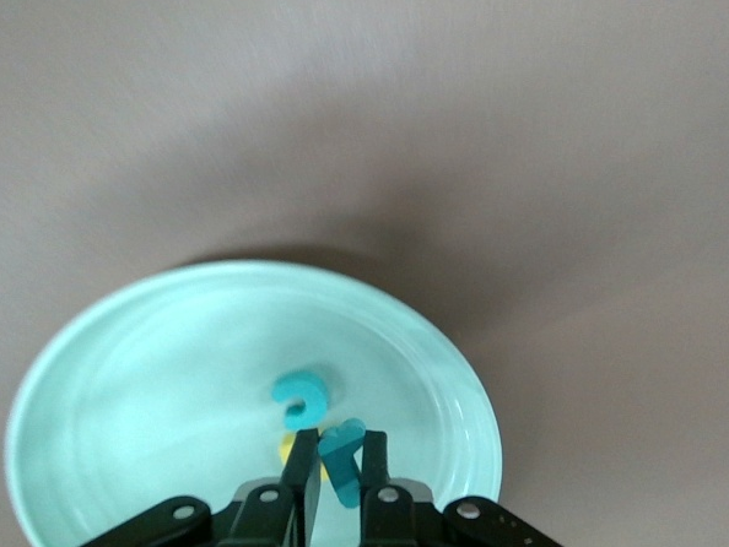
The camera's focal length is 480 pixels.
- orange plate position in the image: not in view
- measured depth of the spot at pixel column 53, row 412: 186 millimetres
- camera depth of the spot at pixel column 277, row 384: 196 millimetres
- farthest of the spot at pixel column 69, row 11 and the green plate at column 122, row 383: the green plate at column 122, row 383
